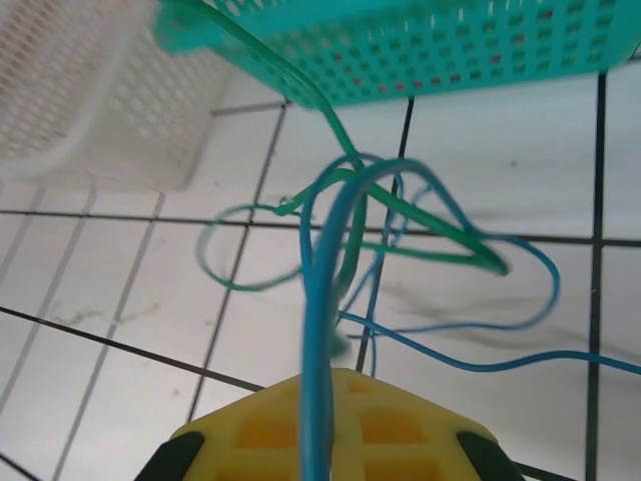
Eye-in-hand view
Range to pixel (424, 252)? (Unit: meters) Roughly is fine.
Somewhere near 0.21 m.
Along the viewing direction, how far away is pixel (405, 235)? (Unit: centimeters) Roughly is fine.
It's roughly 22 cm from the lens.
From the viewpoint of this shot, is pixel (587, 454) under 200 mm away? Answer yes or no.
yes
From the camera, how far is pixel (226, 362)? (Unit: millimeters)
It's about 240 mm away.
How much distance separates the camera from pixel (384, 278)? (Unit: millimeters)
Pixel (384, 278) sits about 214 mm away.
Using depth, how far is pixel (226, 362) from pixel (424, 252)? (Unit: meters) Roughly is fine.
Around 0.13 m, point to point.
